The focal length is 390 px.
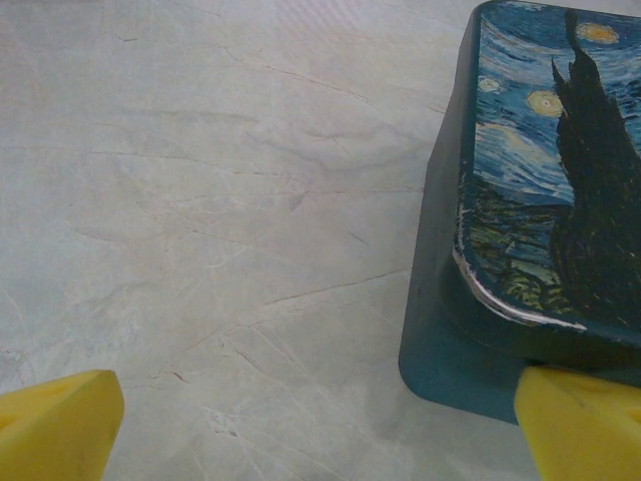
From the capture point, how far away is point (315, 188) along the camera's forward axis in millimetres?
188

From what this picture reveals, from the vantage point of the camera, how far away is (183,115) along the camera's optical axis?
21.6 centimetres

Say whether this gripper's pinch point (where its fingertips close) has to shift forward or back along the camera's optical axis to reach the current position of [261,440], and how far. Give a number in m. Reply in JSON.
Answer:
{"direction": "forward", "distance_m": 0.034}

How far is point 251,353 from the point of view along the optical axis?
143 millimetres

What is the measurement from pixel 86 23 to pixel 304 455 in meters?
0.30

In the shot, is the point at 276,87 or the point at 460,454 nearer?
the point at 460,454

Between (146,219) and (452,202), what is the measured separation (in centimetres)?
13.6

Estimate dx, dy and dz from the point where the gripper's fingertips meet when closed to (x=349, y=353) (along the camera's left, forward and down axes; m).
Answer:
(-0.012, 0.051, 0.005)

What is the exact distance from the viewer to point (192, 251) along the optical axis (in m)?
0.17

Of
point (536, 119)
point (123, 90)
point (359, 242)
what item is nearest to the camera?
point (536, 119)

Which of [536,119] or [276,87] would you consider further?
[276,87]

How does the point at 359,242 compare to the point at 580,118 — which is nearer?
the point at 580,118

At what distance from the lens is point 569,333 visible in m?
0.07

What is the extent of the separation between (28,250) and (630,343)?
0.666 ft

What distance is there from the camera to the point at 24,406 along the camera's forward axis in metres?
0.07

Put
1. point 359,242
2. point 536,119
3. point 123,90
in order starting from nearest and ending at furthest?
point 536,119 → point 359,242 → point 123,90

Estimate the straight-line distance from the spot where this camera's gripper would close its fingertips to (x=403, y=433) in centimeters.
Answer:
5.4

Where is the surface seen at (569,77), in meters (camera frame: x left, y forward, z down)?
(-0.075, 0.115, -0.049)

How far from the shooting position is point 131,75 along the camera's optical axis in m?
0.24

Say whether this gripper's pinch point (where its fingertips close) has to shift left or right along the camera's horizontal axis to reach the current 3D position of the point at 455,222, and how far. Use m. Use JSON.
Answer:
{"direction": "right", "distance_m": 0.030}

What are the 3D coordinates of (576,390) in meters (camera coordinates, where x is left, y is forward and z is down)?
(-0.051, 0.076, 0.029)

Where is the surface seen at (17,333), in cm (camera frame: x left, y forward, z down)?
(11.1, 14.5, 3.4)

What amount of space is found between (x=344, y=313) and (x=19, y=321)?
0.404ft

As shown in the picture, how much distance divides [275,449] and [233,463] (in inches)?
0.54

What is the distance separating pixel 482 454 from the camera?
12.6 cm

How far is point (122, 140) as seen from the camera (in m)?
0.20

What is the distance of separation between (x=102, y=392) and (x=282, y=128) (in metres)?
0.16
